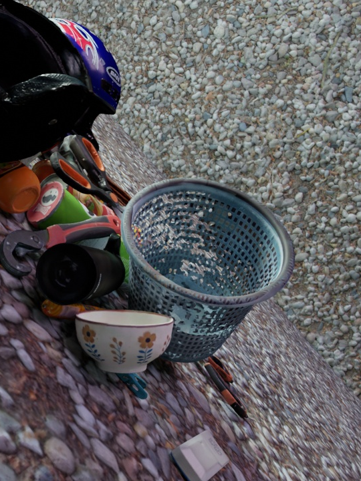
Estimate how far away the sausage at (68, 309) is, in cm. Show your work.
Opposite edges: (42, 301), (104, 309)
True span across the line of sight ≈ 7.7 cm
Span in the image = √((104 - 42)² + (309 - 301)²) = 63 px
Focal length ≈ 610 px
Depth = focal length × true span / span in the image = 610 × 7.7 / 63 = 74.6 cm
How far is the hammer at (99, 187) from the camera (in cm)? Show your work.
Opposite edges: (76, 134), (125, 261)
True span across the line of sight ≈ 25.0 cm
Span in the image = √((125 - 76)² + (261 - 134)²) = 136 px
Depth = focal length × true span / span in the image = 610 × 25.0 / 136 = 112.1 cm
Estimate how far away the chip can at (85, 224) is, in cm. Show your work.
Opposite edges: (45, 227), (120, 227)
True span across the line of sight ≈ 12.5 cm
Span in the image = 120 - 45 = 75 px
Depth = focal length × true span / span in the image = 610 × 12.5 / 75 = 101.7 cm
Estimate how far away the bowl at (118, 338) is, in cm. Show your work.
Opposite edges: (76, 337), (171, 337)
True span across the line of sight ≈ 11.0 cm
Span in the image = 171 - 76 = 95 px
Depth = focal length × true span / span in the image = 610 × 11.0 / 95 = 70.6 cm
